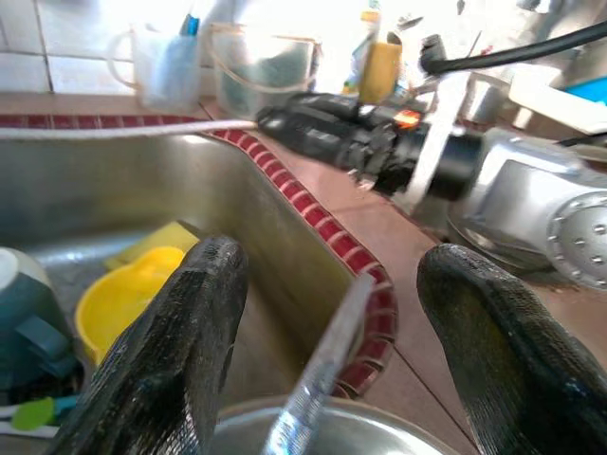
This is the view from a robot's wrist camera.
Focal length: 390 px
(1) Which is at less depth: the spot at pixel [380, 188] or the spot at pixel [33, 85]?
Solution: The spot at pixel [380, 188].
(2) Tell me the distance between the camera and the spot at pixel [27, 378]. In centimeters, please.
Solution: 28.8cm.
(3) i need the depth for the spot at pixel [483, 111]
In centimeters, please.
Solution: 65.1cm.
(4) In this picture, how far from the camera is the spot at pixel [42, 150] in centimeters?
Solution: 34.6cm.
(5) Of the spot at pixel [137, 343] and the spot at pixel [352, 392], is the latter farther from the camera? (Y/N)
Solution: Y.
(6) Measure the straight-line distance from the spot at pixel [137, 343] to the spot at pixel [42, 150]. In centimeters, please.
Solution: 36.7cm.
